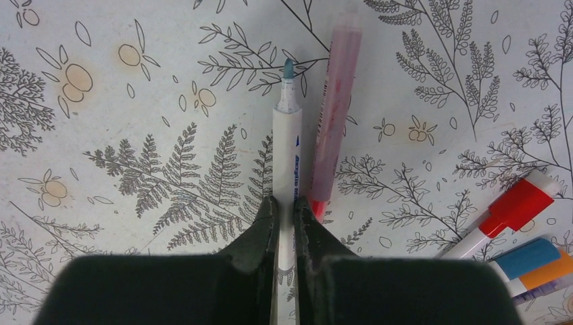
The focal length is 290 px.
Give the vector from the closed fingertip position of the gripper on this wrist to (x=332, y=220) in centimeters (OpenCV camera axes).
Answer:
(2.4, 1.1, 0.9)

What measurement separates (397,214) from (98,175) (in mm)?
153

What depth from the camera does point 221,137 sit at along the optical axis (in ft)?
0.440

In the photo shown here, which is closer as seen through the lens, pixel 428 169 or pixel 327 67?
pixel 327 67

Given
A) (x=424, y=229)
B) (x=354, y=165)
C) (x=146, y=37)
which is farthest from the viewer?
(x=424, y=229)

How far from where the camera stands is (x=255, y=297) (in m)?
0.051

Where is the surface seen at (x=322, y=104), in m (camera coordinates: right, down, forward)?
(0.014, -0.026, 0.125)

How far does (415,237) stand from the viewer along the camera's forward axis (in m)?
0.167

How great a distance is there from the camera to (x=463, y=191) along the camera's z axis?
0.504 feet

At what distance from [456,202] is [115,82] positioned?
0.575 feet

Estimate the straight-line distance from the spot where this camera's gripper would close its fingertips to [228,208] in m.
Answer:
0.031

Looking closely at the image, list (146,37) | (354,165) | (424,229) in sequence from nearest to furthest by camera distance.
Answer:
(146,37) < (354,165) < (424,229)

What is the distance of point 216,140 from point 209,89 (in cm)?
2.3

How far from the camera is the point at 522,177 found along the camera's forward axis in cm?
15.1

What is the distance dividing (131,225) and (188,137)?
0.062 metres

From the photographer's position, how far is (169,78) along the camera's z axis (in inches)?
4.77

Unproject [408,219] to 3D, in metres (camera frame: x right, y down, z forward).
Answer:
(0.066, 0.030, 0.161)

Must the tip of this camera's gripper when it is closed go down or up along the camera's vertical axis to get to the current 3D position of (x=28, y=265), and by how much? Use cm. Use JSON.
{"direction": "down", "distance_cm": 3.8}

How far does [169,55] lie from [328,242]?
0.095 m

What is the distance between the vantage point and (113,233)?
15.6 centimetres

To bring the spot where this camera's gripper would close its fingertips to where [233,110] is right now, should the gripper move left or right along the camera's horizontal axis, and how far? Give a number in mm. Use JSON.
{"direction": "left", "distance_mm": 24}

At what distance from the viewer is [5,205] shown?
145 mm

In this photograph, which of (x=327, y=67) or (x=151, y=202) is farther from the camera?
(x=151, y=202)

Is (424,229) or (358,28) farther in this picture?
(424,229)

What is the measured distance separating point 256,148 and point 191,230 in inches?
2.38

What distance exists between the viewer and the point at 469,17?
115mm

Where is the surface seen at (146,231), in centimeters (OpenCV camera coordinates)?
(-7.7, 3.6, 15.7)
